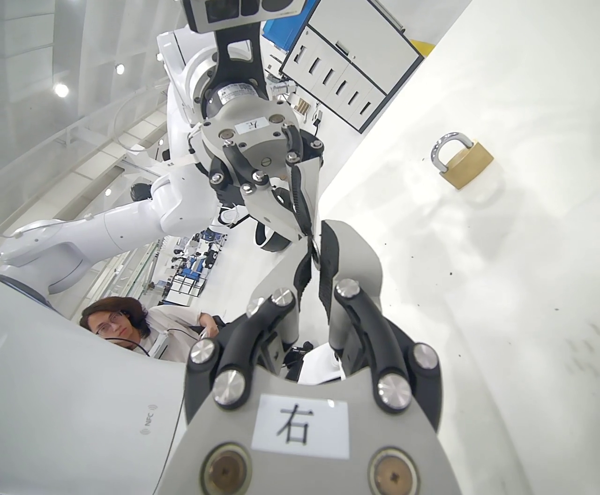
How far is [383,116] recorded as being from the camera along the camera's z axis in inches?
17.77

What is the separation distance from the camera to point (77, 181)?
12.054 feet

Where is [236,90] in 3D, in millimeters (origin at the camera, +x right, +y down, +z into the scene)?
(-57, -124, 181)

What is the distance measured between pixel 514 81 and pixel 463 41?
15.8cm

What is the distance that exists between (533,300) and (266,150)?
0.23 m

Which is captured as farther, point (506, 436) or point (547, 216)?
point (547, 216)

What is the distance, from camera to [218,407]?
0.177 feet

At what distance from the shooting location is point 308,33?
1.61 m

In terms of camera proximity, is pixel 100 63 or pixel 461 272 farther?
pixel 100 63

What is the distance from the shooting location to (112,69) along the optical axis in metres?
3.54

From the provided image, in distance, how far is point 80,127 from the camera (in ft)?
11.50

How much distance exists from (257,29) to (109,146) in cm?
597.7

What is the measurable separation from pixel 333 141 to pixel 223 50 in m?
2.70

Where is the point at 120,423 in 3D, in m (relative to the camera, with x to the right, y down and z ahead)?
(-0.271, 0.275, 0.288)

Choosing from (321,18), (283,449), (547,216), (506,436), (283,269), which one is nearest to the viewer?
(283,449)

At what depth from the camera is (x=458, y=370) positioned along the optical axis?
185 millimetres

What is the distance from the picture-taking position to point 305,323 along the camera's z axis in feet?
5.25

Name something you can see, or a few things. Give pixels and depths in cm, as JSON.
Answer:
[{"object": "lock", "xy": [462, 161], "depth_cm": 22.1}]
